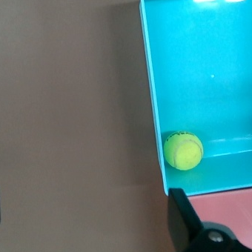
How far from the tips of my gripper is the ball near [184, 149]?
34.0cm.
